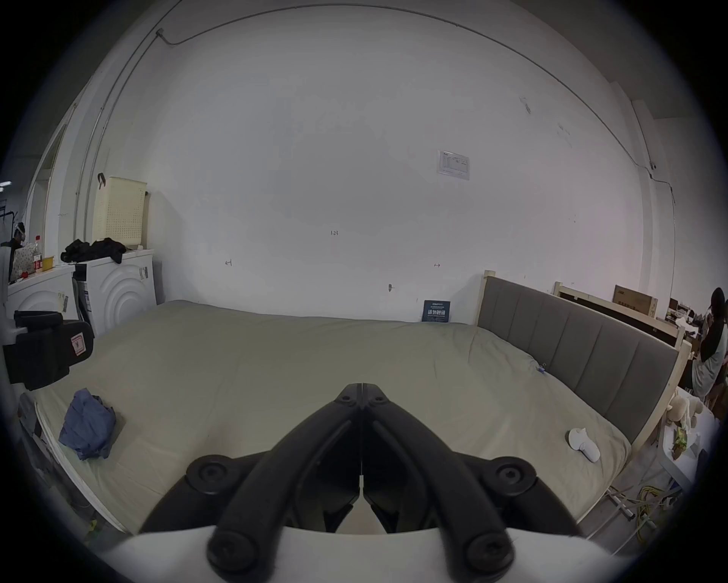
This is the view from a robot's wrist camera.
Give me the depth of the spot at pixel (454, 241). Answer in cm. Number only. 120
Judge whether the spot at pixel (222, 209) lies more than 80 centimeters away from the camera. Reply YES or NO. YES
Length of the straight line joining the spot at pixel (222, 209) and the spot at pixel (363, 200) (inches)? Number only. 33
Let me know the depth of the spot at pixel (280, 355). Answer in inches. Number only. 28
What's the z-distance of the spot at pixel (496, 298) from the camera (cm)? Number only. 105
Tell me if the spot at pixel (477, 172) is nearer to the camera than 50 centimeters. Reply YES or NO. NO
